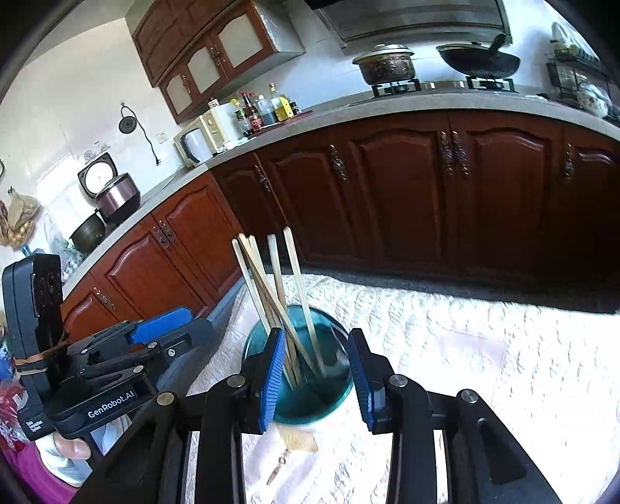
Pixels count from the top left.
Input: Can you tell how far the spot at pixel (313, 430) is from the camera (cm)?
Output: 27.2 centimeters
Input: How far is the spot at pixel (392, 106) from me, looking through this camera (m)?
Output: 0.558 meters
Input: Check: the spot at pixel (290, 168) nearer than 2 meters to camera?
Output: yes
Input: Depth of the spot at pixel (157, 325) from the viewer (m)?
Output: 0.171 meters
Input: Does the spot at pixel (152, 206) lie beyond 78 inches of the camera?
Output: no
